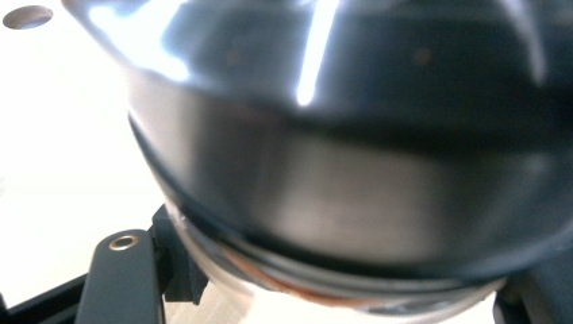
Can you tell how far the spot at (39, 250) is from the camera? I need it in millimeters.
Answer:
Estimated at 199 millimeters.
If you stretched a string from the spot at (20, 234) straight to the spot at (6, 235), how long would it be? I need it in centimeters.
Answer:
~0.9 centimeters
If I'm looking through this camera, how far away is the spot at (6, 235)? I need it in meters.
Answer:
I'd say 0.203 meters.
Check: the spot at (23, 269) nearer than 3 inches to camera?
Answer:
No.
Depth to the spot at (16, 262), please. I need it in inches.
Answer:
Looks like 7.6 inches.
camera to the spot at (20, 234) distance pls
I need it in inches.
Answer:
That's 8.0 inches.
